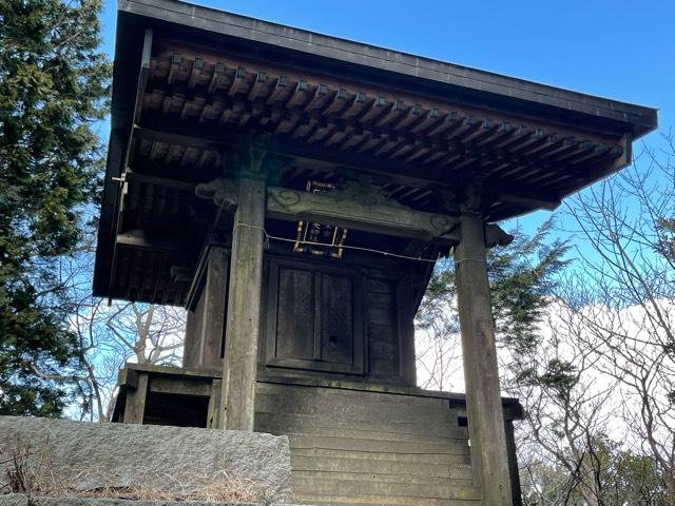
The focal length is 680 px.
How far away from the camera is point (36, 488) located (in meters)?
2.94

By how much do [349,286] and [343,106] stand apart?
3.10 m

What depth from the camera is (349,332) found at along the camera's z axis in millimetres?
8625

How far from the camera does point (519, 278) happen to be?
1502 cm

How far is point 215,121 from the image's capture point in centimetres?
667

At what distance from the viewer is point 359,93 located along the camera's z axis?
6199mm

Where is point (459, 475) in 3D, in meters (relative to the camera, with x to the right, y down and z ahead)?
(1.24, 2.27, 6.89)

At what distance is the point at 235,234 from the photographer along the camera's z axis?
6598mm

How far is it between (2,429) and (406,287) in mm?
6464

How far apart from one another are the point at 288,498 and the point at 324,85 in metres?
3.81

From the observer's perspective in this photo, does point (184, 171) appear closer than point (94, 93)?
Yes

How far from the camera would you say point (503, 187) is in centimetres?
791

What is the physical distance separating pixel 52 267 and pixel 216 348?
663 cm

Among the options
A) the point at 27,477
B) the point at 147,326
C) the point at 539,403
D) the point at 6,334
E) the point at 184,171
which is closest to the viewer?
the point at 27,477

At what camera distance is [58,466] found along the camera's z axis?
3.19 meters

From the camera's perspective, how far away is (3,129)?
11.5 m

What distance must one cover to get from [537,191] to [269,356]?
3.74 m

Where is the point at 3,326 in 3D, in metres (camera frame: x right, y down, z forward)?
(-5.42, 1.19, 11.02)

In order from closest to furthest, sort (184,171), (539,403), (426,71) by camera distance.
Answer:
(426,71) → (184,171) → (539,403)

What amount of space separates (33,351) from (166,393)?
6.28 meters

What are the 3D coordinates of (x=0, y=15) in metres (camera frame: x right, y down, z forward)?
(-6.11, -4.31, 12.29)

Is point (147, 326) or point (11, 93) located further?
point (147, 326)
